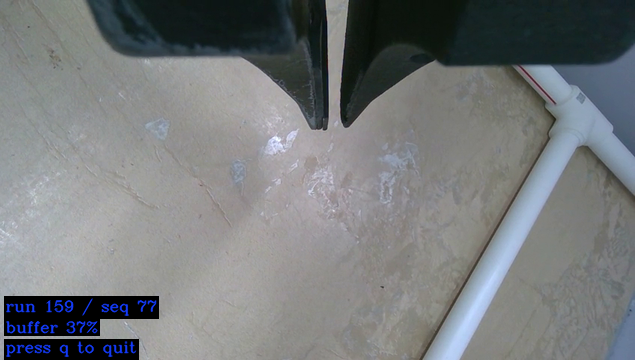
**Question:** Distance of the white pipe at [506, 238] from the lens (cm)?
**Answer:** 31.4 cm.

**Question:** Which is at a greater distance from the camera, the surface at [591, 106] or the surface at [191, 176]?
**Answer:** The surface at [591, 106].

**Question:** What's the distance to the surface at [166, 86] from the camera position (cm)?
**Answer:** 25.5 cm.

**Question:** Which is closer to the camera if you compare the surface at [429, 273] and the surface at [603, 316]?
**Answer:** The surface at [429, 273].

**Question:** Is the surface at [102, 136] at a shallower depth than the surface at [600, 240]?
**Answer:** Yep.

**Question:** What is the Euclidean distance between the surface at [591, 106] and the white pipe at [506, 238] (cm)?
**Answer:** 17.8 cm.

